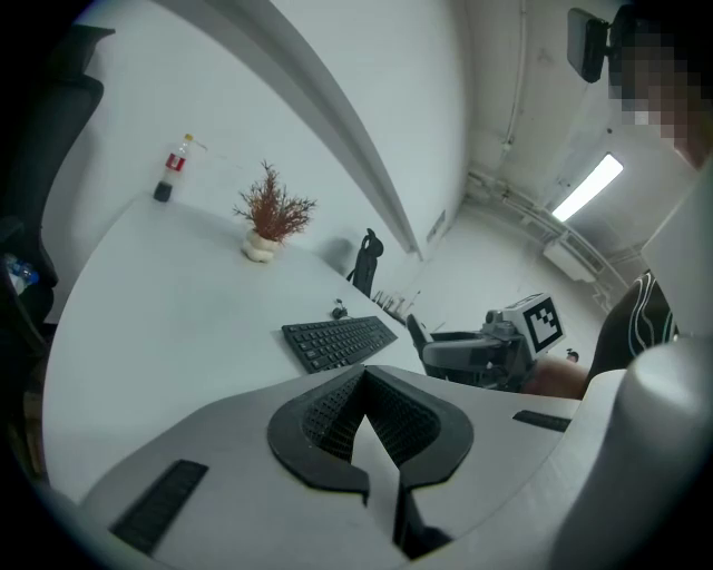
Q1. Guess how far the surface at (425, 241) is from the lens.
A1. 243.2 cm

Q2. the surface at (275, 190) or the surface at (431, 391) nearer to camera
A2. The surface at (431, 391)

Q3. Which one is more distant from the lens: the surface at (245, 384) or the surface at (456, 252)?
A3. The surface at (456, 252)

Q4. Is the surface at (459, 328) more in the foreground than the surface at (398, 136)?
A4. No

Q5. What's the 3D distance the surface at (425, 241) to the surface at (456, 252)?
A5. 104.0 cm

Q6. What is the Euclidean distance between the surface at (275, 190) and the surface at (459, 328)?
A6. 335.6 cm

